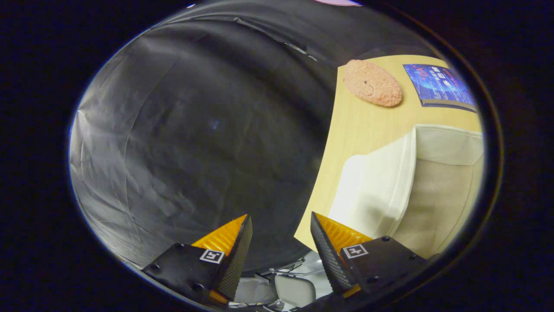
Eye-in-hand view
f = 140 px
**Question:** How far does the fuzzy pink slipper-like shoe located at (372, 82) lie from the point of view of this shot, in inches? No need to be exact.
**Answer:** 9 in

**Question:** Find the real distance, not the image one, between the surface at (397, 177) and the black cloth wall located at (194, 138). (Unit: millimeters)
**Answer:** 569 mm

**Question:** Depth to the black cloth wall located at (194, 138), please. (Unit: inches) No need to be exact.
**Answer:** 15 in

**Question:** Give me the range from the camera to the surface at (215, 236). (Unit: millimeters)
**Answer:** 87 mm

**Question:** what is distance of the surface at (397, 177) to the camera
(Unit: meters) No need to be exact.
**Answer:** 0.25 m

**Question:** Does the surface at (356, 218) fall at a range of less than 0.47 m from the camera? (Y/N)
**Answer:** Y

